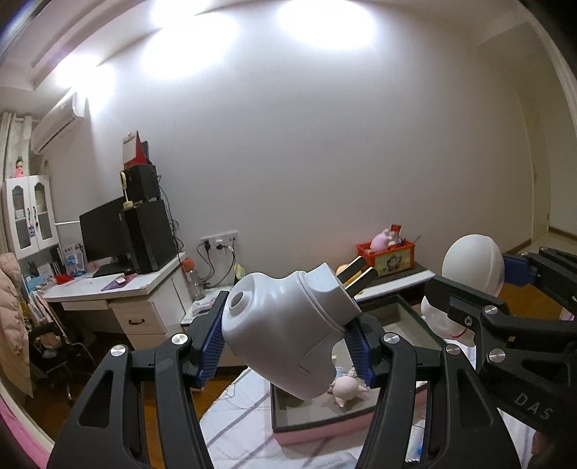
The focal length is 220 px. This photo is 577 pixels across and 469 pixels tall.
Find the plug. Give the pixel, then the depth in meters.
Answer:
[289,332], 0.076 meters

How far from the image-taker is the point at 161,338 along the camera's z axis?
0.90 metres

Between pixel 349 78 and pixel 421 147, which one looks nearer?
pixel 349 78

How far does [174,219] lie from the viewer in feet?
4.30

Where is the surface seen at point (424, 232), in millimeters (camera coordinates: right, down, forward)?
(1045, -38, 1406)

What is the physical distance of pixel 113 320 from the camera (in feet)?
5.00

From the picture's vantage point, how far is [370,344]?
2.79 inches

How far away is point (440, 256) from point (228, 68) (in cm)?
207.5

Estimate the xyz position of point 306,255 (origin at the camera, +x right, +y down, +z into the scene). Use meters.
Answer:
(0.148, 0.113, 1.399)

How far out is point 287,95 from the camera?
116.6 centimetres

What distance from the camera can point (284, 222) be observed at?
134.4 centimetres

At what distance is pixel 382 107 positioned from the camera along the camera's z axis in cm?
119.7

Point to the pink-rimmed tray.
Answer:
(325, 429)

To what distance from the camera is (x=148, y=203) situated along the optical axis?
1035 mm

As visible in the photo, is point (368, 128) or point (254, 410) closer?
point (254, 410)

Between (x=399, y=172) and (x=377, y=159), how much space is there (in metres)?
0.18

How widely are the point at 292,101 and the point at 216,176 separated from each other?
65.8cm

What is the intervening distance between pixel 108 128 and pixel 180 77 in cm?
67.6

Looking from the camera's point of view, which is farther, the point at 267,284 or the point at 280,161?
the point at 280,161
